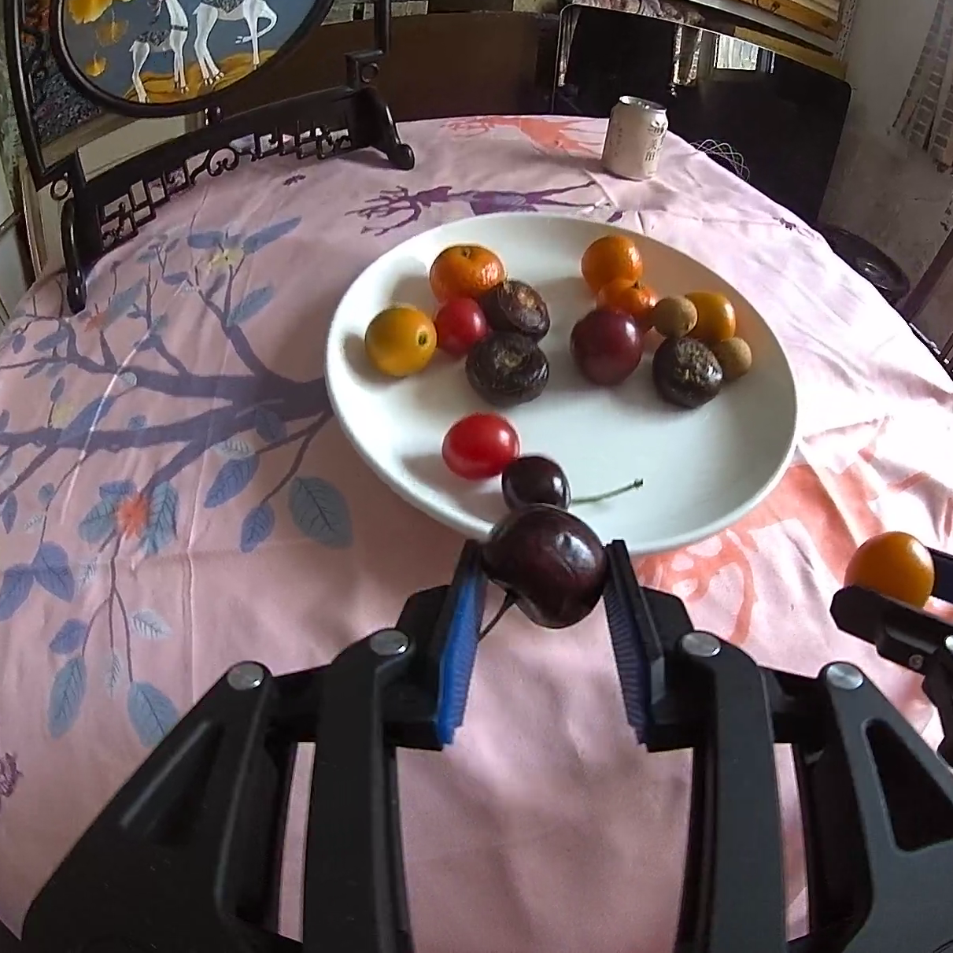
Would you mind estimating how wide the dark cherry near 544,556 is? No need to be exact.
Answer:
0.03m
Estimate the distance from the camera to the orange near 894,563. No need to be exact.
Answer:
0.13m
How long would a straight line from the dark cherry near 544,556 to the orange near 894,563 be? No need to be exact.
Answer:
0.12m
